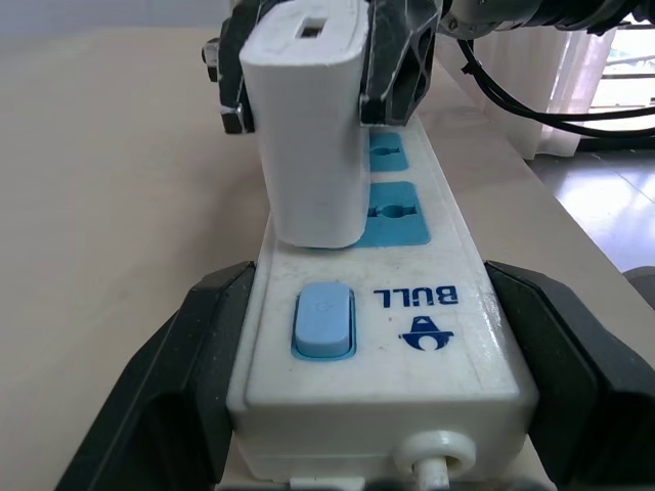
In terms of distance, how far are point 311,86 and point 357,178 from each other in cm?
2.4

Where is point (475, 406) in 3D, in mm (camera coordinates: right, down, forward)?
(25, 28, 69)

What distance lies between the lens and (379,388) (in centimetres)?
7.2

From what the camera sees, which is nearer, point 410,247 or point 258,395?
point 258,395

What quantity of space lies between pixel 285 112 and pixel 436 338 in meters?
0.052

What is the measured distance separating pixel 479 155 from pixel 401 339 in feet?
0.563

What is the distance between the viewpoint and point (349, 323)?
8.0 cm

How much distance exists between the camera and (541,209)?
0.590 feet

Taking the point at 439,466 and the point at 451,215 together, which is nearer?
the point at 439,466

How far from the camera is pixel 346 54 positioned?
6.9 centimetres

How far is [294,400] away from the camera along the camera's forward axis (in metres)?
0.071

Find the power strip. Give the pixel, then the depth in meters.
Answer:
(431, 308), 0.086 meters

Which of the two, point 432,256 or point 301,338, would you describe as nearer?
point 301,338

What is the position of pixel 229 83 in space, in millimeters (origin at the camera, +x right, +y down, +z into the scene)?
(-19, -32, 79)

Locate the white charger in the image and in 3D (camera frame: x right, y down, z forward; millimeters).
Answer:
(306,123), at (-4, -23, 75)

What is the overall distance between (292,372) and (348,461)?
2.3 cm

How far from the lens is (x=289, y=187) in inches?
3.45

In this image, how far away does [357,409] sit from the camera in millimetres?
71

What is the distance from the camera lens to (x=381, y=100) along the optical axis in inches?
2.73
